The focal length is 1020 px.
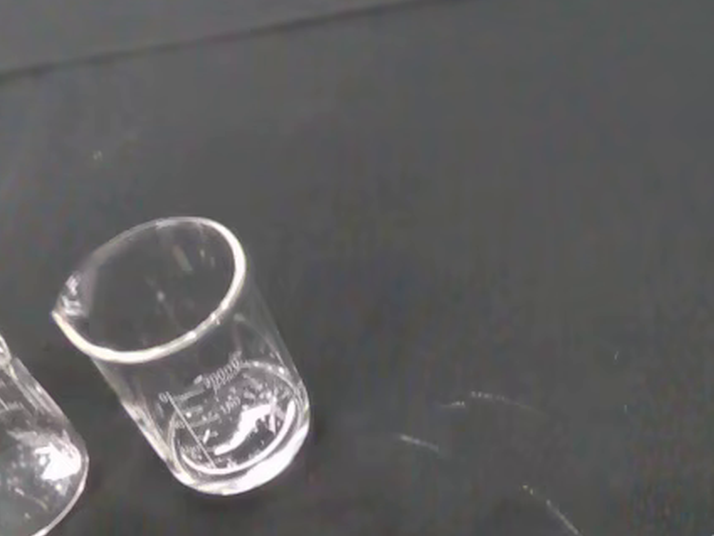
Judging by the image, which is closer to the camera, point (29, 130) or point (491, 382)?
point (491, 382)

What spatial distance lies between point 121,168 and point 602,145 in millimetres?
264

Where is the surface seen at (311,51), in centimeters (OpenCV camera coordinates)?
(-2.7, -13.0, 61.4)

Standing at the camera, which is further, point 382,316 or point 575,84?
point 575,84

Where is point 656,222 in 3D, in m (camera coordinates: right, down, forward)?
(0.135, -0.021, 0.458)

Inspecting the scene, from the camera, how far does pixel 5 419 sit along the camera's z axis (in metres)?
0.45

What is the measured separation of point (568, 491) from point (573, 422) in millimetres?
30

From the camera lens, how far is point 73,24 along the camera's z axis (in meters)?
0.70

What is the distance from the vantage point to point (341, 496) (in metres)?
0.41

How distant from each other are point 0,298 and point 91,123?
5.24 inches

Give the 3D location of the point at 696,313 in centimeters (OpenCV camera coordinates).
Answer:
(14.0, 1.9, 41.9)

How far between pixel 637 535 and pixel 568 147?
210 mm

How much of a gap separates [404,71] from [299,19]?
0.318ft

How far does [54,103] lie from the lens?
640 millimetres

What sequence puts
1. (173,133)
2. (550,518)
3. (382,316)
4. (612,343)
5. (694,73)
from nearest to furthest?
(550,518), (612,343), (382,316), (694,73), (173,133)

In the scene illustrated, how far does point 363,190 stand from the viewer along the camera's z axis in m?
0.52

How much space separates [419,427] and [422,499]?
0.03 meters

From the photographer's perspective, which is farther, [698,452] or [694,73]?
[694,73]

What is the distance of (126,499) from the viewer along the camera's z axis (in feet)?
1.41

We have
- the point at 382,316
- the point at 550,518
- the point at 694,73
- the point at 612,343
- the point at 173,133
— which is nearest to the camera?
the point at 550,518

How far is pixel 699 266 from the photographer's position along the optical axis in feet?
1.43

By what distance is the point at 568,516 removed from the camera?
0.37 metres

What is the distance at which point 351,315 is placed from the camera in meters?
0.47
